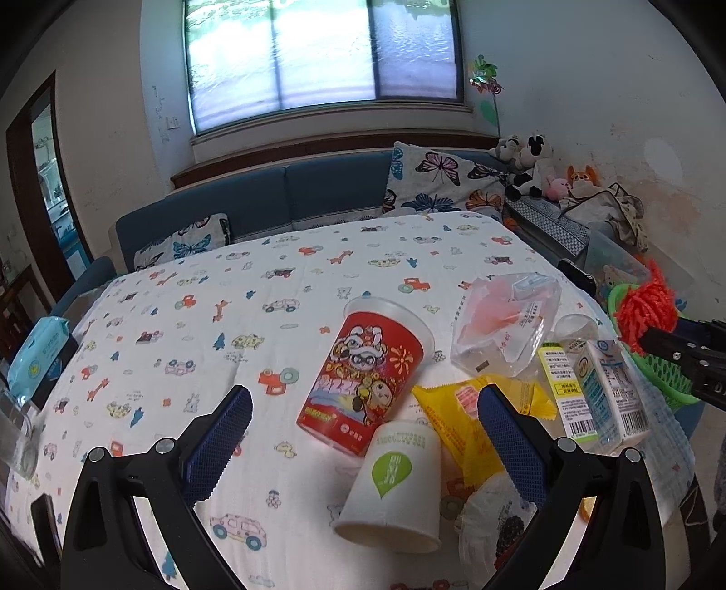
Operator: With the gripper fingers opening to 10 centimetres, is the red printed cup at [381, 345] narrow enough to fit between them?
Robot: yes
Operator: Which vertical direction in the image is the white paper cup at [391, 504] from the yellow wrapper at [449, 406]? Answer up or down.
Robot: down
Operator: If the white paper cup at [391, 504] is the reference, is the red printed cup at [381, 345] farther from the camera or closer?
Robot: farther
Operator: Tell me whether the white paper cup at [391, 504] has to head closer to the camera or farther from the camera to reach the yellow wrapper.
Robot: farther
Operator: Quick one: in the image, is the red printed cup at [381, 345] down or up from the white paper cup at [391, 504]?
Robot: up
